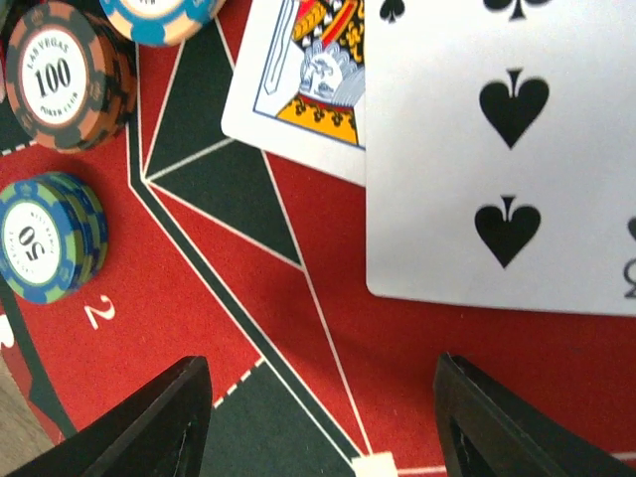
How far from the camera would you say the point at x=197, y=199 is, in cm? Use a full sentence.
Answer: Measured from the camera, the point at x=197, y=199 is 11.4 centimetres away.
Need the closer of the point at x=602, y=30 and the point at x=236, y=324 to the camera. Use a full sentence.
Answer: Of the point at x=602, y=30 and the point at x=236, y=324, nearest the camera position is the point at x=602, y=30.
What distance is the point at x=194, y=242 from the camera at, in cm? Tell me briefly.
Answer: The point at x=194, y=242 sits 11.7 centimetres from the camera.
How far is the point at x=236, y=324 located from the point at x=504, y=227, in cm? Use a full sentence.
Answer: The distance separating the point at x=236, y=324 and the point at x=504, y=227 is roughly 7.7 centimetres.
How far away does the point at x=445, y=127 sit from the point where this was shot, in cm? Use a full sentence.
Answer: The image puts the point at x=445, y=127 at a depth of 8.6 centimetres.
